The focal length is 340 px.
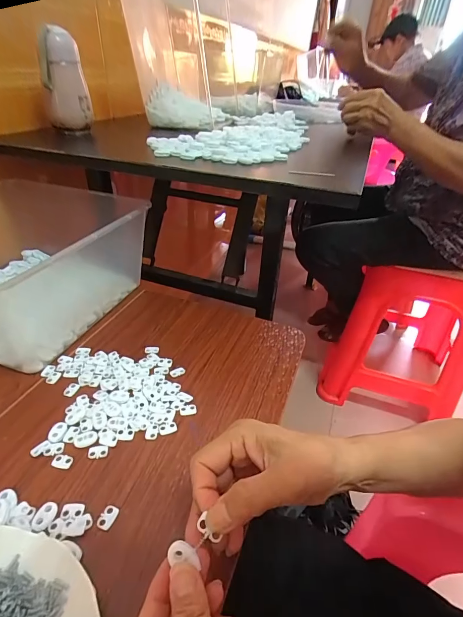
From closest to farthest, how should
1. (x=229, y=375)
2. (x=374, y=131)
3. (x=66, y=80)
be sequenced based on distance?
(x=229, y=375) → (x=66, y=80) → (x=374, y=131)

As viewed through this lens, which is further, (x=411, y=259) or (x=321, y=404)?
(x=321, y=404)

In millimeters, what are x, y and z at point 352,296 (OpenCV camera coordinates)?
(359, -37, 1012)

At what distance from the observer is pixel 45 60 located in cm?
55.8

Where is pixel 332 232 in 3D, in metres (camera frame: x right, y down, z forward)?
(0.241, -0.182, 0.811)

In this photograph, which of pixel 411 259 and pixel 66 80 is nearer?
pixel 66 80

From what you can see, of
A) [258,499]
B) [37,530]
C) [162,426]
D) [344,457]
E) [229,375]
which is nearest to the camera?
[258,499]

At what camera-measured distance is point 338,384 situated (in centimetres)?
105.0

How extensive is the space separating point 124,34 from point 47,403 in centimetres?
66.8

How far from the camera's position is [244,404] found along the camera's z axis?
402 mm

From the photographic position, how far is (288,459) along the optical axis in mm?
237

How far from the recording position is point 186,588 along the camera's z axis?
19.9 cm

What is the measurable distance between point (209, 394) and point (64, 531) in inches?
7.41

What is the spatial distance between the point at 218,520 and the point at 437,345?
122.3 cm

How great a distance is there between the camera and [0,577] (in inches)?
9.62

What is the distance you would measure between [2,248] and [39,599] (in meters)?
0.586

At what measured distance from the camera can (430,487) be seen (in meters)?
0.314

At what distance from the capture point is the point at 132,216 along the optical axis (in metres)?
0.489

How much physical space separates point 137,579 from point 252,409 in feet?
0.621

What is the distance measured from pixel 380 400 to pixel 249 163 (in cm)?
87.7

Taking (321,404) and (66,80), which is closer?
(66,80)

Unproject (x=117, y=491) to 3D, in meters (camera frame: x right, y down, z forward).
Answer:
(-0.105, 0.169, 0.314)

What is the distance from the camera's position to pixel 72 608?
0.235 m
